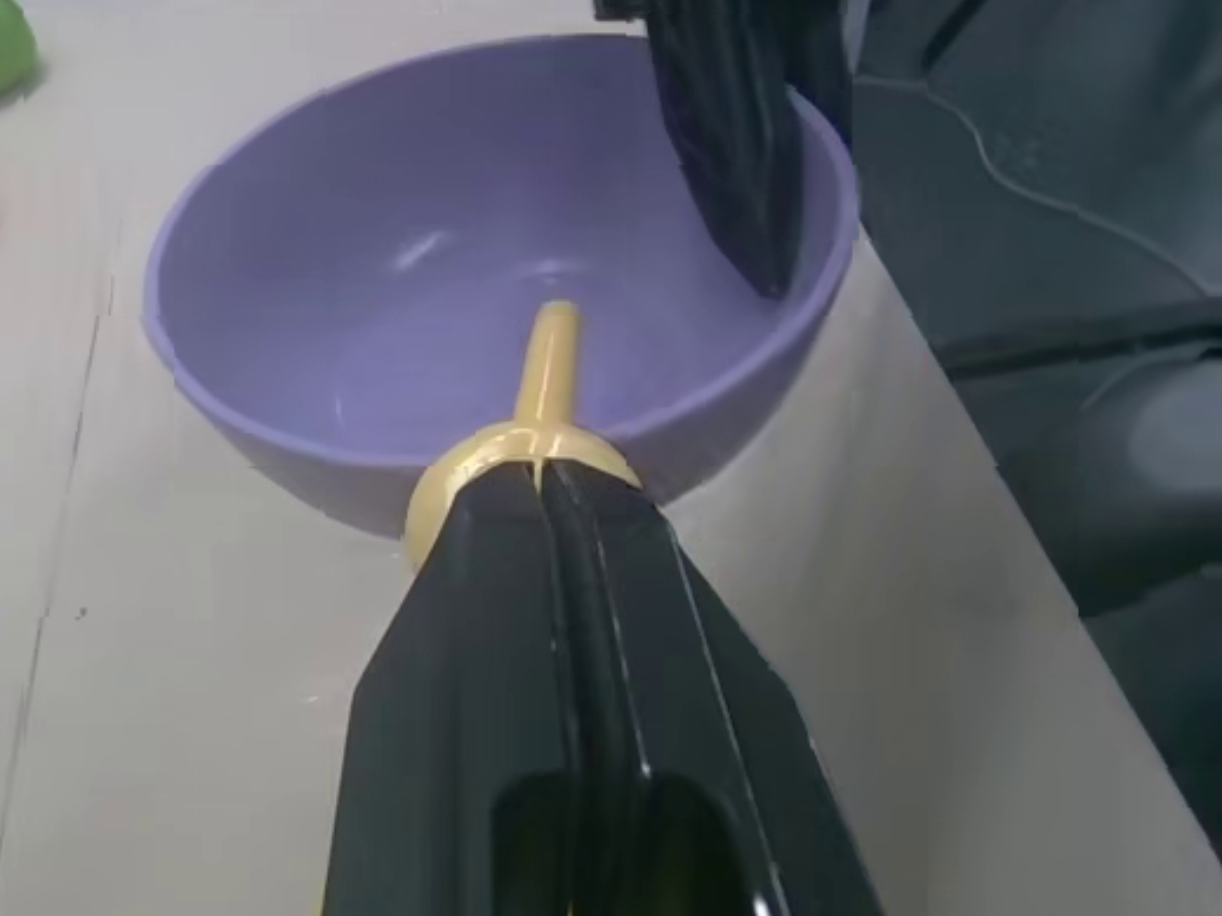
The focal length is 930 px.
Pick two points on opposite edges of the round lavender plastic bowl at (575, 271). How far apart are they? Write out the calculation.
Physical span ≈ 12.9 cm
Opposite edges: (147, 324), (853, 238)
Span in pixels = √((853 − 147)² + (324 − 238)²) = 711 px
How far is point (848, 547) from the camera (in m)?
0.32
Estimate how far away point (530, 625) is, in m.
0.07
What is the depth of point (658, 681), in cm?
6.2
